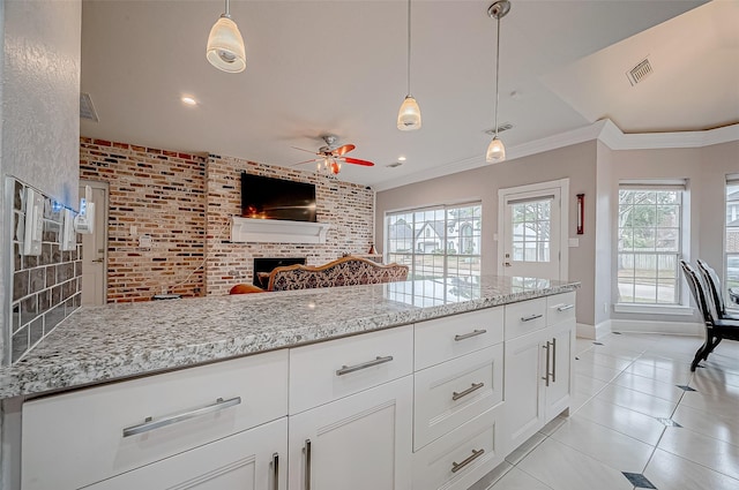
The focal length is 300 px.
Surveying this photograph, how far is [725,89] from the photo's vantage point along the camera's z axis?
321 centimetres

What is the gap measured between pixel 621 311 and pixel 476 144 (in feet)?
9.86

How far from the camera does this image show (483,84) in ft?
8.90

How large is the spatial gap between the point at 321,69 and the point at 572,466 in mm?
3098

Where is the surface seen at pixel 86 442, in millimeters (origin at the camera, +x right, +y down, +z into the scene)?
(-500, 348, 537)

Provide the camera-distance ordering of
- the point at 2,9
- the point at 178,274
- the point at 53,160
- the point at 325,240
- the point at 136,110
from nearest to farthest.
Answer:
the point at 2,9
the point at 53,160
the point at 136,110
the point at 178,274
the point at 325,240

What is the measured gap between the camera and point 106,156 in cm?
418

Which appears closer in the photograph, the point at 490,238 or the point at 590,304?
the point at 590,304

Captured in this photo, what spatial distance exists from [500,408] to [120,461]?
1.37 meters

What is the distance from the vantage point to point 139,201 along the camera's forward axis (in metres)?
4.35

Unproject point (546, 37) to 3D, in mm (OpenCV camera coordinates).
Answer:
(1234, -1447, 2119)

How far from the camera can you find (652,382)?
2.50 metres

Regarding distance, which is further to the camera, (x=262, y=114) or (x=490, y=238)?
(x=490, y=238)

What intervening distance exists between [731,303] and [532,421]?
4.36m

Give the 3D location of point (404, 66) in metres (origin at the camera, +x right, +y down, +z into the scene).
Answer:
(0.28, -1.44, 2.45)

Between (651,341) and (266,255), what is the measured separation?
5482 millimetres

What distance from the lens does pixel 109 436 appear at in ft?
1.83

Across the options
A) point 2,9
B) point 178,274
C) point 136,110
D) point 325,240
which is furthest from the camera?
point 325,240

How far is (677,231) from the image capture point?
4.05 meters

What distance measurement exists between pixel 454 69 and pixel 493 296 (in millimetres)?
2050

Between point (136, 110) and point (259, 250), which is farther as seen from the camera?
point (259, 250)

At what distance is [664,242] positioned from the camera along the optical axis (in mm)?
4086

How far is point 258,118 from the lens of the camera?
135 inches
